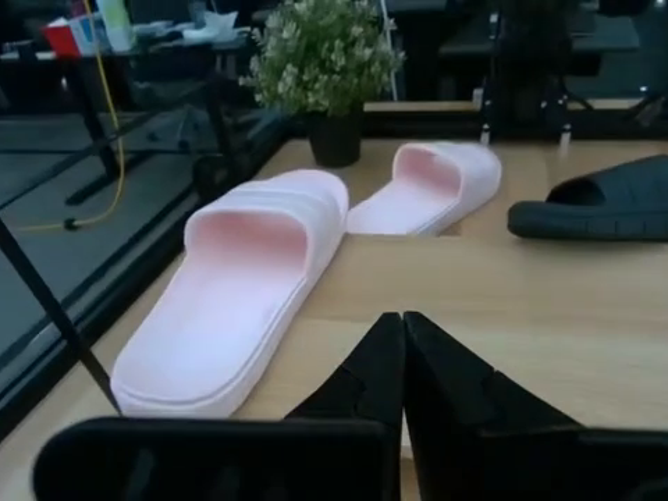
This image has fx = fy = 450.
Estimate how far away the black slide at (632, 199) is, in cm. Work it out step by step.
Physical size ≈ 6.2 cm
Endpoints: (631, 239), (633, 161)
Size in pixels = √((633 − 631)² + (239 − 161)²) = 78 px
Depth = focal length × physical size ÷ size in pixels = 450 × 6.2 ÷ 78 = 35.8 cm
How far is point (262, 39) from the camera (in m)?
0.528
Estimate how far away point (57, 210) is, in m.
2.722
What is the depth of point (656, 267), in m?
0.330
